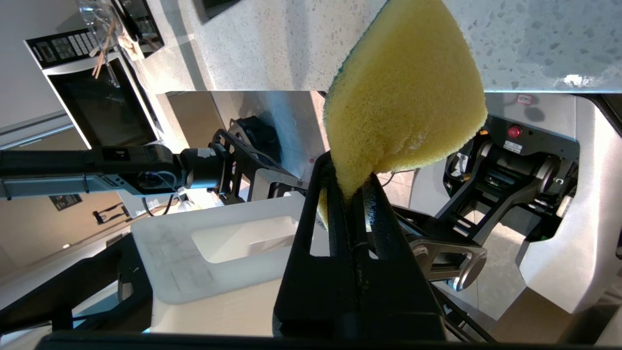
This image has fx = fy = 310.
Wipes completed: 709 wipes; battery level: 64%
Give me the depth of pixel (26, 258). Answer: ~317.3 centimeters
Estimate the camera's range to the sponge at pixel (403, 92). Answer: ~10.9 centimeters
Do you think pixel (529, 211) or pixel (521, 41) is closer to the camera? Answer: pixel (521, 41)
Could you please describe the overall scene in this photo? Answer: A black robotic gripper is holding a yellow sponge beside a pale speckled countertop. Around it are a white plastic container, black and white robotic equipment, and a dark-fronted appliance in the background. The view appears to be turned on its side in an indoor space.
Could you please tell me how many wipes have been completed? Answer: 709 wipes have been completed.
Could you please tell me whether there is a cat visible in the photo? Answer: No, there is no cat visible in the photo.
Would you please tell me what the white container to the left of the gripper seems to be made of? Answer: It seems to be made of plastic.
